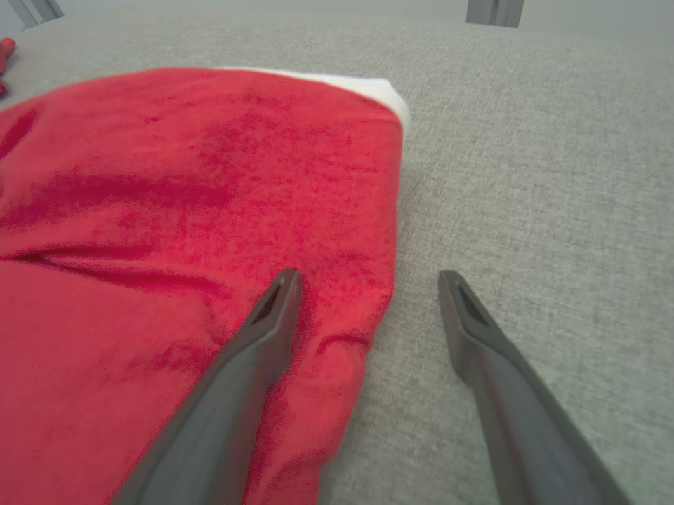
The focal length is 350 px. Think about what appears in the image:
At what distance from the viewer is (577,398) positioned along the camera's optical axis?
8.6 cm

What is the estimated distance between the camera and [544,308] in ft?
0.330

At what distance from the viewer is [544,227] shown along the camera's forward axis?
0.383 feet

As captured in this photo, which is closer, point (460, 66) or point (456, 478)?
point (456, 478)

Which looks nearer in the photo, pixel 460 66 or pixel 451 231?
pixel 451 231

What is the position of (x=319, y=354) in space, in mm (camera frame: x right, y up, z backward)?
(-5, -28, -97)

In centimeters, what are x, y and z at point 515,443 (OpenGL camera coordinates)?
(3.2, -3.4, -6.0)

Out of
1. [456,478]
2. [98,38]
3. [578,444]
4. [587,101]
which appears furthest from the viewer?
[98,38]

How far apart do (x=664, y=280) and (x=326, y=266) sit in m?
0.104

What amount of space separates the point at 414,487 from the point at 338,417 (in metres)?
0.025

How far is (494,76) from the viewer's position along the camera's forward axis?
18.0 centimetres

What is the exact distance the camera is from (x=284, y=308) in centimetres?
9.1

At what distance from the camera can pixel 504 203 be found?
4.93 inches

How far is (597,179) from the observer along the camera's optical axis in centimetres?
12.6

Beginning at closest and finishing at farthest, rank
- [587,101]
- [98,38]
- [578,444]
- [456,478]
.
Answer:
1. [578,444]
2. [456,478]
3. [587,101]
4. [98,38]

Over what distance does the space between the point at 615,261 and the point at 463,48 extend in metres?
0.161

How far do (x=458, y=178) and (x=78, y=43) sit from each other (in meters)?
0.357

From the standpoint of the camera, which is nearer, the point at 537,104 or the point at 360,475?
the point at 360,475

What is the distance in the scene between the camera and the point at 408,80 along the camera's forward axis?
0.612ft

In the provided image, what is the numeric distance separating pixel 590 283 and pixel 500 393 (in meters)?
0.061

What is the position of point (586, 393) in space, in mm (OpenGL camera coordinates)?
(65, -37, -86)

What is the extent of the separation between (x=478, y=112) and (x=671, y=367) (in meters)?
0.124

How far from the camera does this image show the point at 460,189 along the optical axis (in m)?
0.132
